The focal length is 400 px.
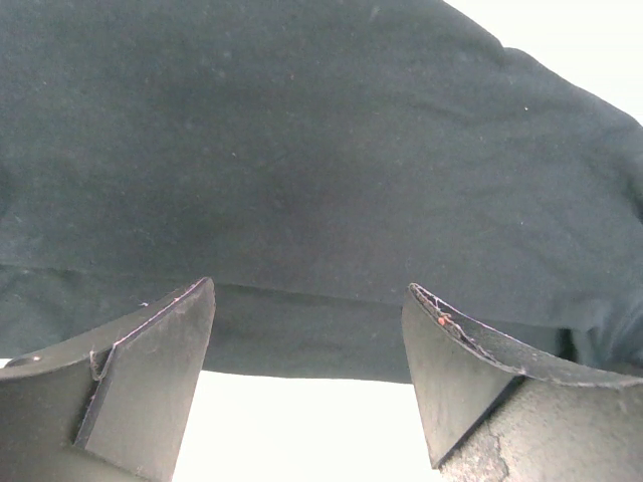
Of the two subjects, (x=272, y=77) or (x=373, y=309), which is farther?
(x=373, y=309)

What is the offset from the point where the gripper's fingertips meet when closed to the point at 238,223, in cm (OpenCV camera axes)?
(-3.6, -2.8, 5.1)

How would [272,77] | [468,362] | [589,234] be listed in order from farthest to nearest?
[589,234], [272,77], [468,362]

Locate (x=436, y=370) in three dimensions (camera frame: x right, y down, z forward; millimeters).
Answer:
(31, 33, 104)

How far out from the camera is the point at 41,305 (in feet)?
0.600

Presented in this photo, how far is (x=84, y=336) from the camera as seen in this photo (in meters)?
0.091

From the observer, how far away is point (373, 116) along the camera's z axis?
0.202 meters

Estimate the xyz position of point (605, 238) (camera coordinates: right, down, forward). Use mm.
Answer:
(227, -6, 310)

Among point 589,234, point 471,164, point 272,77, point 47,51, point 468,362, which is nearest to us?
point 468,362

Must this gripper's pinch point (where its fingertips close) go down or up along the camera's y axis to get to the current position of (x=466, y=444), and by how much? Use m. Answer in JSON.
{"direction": "down", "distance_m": 0.025}

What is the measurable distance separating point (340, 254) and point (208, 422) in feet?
0.441

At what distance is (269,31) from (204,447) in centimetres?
24.4

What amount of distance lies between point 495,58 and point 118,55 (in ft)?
0.612

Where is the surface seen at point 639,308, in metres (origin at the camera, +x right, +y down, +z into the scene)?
(0.286, 0.057, 0.349)

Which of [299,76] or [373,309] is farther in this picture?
[373,309]

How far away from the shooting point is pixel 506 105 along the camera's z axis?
0.743 feet

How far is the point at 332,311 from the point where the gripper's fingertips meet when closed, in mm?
98

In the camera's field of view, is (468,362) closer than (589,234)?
Yes

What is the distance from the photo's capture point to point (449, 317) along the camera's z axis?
0.103 meters

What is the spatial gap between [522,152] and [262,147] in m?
0.164

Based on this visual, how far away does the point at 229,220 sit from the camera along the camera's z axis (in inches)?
7.80

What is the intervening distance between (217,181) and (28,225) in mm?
82

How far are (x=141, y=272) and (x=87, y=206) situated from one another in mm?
40

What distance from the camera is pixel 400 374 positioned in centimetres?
28.6

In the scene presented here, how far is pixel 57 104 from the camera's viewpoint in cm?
15.4

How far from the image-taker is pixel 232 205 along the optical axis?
195 mm

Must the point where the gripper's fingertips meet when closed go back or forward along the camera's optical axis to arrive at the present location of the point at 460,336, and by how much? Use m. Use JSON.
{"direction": "back", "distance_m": 0.058}
